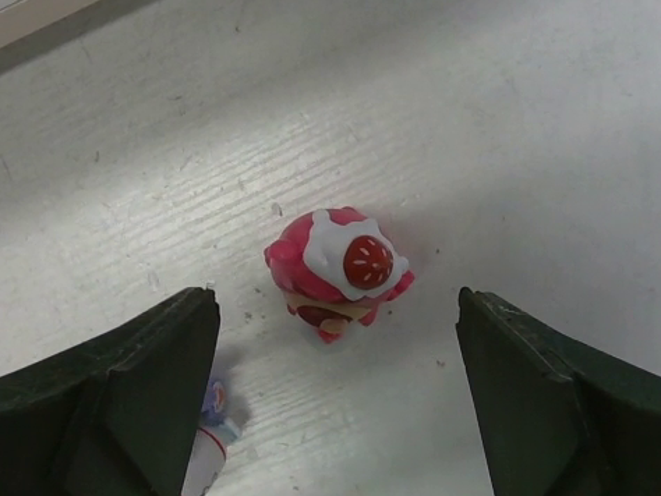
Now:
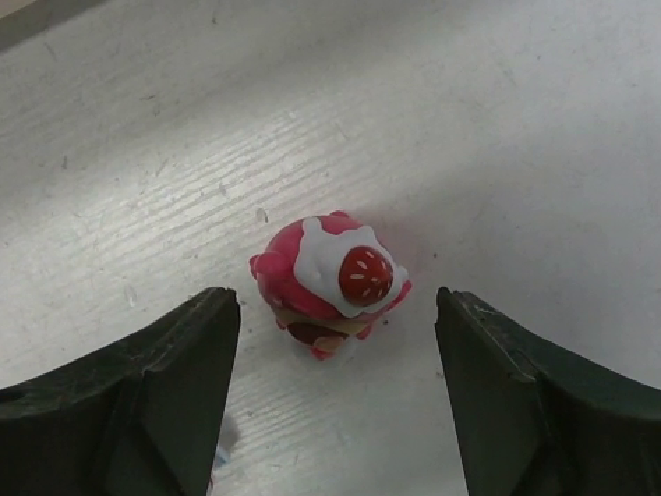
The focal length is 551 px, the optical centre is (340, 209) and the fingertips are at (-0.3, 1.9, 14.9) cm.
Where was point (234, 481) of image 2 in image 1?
[245, 457]
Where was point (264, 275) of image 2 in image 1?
[276, 261]
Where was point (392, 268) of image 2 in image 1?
[392, 255]
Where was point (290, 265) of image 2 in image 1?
[300, 252]
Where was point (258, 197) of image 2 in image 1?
[274, 192]
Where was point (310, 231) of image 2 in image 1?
[318, 221]
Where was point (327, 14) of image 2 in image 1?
[341, 24]
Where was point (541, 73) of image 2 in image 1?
[541, 81]
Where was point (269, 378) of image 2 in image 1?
[280, 361]
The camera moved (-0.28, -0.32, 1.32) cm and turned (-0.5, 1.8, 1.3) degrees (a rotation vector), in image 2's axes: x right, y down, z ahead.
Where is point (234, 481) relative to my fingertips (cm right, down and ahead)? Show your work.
In image 1: (245, 457)
Lens distortion: small
Corrected for the turn = (245, 457) rotated by (0.5, -1.8, -1.3) degrees = (233, 455)
Disparity in y = 455 - 481 = -26 px
Pixels from centre = 455 - 209 = 246 px
Depth = (focal length * move down - pixels from centre * move ahead) / disparity = (551 * (-0.32) - 246 * 1.32) / (-26) = (-176.32 - 324.72) / (-26) = -501.04 / (-26) = 19.3 cm
Right of the camera = (x - centre x) * depth / focal length = (234 - 340) * 19.3 / 551 = -3.7 cm
Down from the camera = (y - centre y) * depth / focal length = (481 - 209) * 19.3 / 551 = 9.5 cm
From the fingertips = (right, down, depth) - fingertips = (-3.7, 9.5, 19.3) - (-0.3, 1.9, 14.9) = (-3.4, 7.6, 4.4) cm
Between the fingers? no
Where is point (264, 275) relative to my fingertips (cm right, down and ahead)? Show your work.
In image 1: (276, 261)
Lens distortion: small
Corrected for the turn = (276, 261) rotated by (0.5, -1.8, -1.3) degrees = (260, 258)
Disparity in y = 258 - 275 = -17 px
Pixels from centre = 258 - 209 = 49 px
Depth = (focal length * move down - pixels from centre * move ahead) / disparity = (551 * (-0.32) - 49 * 1.32) / (-17) = (-176.32 - 64.68) / (-17) = -241 / (-17) = 14.2 cm
Right of the camera = (x - centre x) * depth / focal length = (264 - 340) * 14.2 / 551 = -2.0 cm
Down from the camera = (y - centre y) * depth / focal length = (275 - 209) * 14.2 / 551 = 1.7 cm
From the fingertips = (right, down, depth) - fingertips = (-2.0, 1.7, 14.2) - (-0.3, 1.9, 14.9) = (-1.7, -0.2, -0.7) cm
Between the fingers? yes
